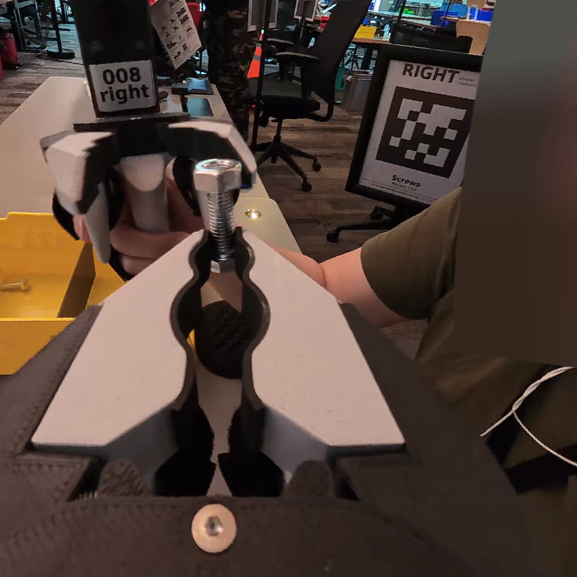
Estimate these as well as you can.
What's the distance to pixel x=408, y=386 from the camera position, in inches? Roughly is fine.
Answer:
Close to 3 in.
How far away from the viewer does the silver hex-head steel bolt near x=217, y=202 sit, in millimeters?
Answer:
Approximately 126 mm.
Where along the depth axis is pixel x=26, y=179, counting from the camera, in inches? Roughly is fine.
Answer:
It's 31 in away.
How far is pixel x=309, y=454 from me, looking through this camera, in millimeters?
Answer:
Around 68 mm.
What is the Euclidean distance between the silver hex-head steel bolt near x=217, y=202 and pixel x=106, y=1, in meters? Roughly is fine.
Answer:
I get 0.17 m.
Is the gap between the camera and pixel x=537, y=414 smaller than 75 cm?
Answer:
yes
